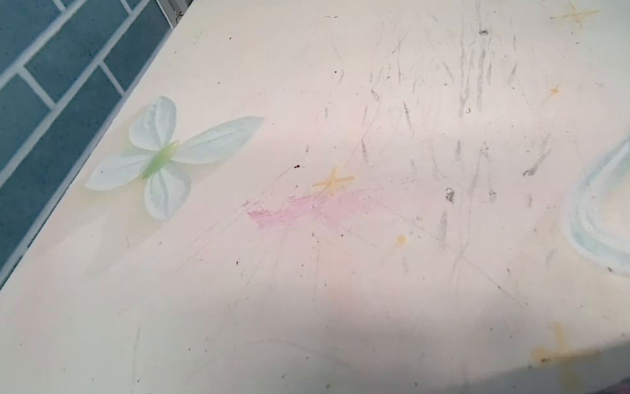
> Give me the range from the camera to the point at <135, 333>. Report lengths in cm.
Estimated at 22.9 cm.
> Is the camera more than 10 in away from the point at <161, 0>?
Yes.
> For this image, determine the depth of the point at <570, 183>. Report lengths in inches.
Estimated at 7.8 in.
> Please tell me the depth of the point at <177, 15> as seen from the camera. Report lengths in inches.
Around 18.5 in.
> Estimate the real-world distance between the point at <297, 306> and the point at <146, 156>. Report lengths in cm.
About 15.9 cm apart.
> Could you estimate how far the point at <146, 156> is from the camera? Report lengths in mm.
Roughly 305 mm.
